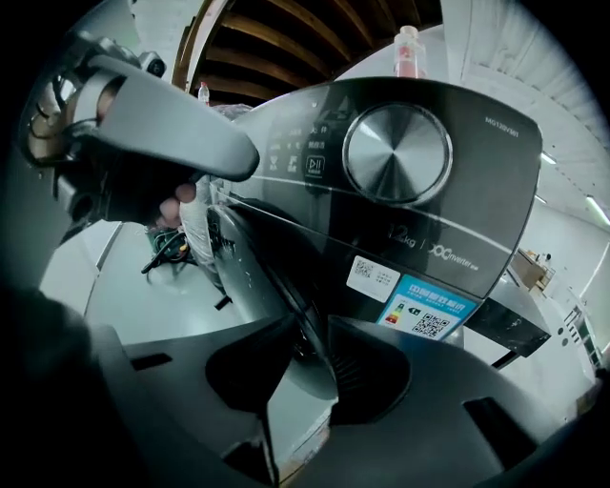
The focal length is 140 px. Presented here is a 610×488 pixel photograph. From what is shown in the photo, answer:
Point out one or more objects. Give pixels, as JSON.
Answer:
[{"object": "washing machine door", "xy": [249, 286]}]

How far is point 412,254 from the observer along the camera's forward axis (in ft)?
0.290

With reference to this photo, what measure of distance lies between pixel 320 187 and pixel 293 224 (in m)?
0.051

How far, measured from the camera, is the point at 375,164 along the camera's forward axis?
0.261 ft

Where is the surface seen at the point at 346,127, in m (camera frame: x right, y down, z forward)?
(0.028, -0.087, 0.086)

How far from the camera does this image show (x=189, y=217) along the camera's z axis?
0.704 meters

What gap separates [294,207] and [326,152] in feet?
0.199

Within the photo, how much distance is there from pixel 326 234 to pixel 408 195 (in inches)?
2.88

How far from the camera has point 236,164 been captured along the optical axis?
0.200 ft

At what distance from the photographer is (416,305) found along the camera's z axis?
0.096 metres

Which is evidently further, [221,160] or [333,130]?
[333,130]

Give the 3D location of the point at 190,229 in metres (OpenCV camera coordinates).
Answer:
(-0.742, -0.106, 0.759)

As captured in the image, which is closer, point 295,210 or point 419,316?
point 419,316

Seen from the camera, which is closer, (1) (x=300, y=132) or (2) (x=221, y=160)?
(2) (x=221, y=160)

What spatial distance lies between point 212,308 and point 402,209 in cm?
105.9

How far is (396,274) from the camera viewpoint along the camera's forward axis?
0.328 feet

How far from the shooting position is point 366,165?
3.30 inches

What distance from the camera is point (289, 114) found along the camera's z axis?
111mm
